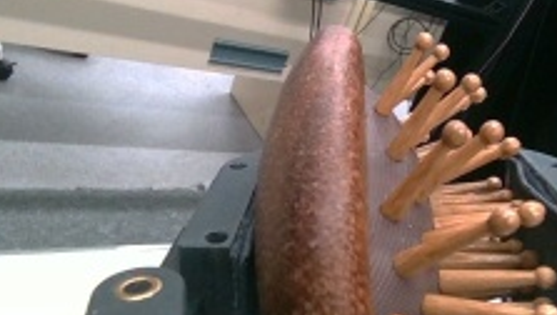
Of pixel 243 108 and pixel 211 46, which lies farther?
pixel 243 108

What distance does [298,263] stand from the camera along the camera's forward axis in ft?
0.23

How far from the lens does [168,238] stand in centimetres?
131.7

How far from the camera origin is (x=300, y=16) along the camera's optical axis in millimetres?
1393

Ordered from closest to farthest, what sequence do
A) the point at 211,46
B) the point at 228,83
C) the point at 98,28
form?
the point at 98,28, the point at 211,46, the point at 228,83

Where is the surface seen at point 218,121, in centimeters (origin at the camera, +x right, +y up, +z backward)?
(-19.8, 12.2, -187.1)

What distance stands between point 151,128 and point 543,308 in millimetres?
1673

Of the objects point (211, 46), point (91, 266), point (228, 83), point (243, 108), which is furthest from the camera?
point (228, 83)

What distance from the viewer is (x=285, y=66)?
148.4 cm

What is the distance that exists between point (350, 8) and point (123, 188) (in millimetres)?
752

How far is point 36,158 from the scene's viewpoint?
1412 mm

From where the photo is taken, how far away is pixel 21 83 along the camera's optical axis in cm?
168.1

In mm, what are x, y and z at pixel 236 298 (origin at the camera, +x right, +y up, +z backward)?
(-6, -21, -80)

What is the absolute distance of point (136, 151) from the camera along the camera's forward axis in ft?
5.15

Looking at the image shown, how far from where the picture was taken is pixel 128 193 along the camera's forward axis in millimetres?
1409

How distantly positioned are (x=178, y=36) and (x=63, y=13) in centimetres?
25.1

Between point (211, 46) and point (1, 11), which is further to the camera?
point (211, 46)

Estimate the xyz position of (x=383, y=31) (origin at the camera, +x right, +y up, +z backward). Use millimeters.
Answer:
(301, 359, -1525)

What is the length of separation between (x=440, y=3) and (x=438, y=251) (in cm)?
117.9

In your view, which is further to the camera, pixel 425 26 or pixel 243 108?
pixel 243 108

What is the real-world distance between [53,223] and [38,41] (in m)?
0.40

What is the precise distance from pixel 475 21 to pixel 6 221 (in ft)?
3.69

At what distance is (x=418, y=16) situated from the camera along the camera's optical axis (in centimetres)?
153.9
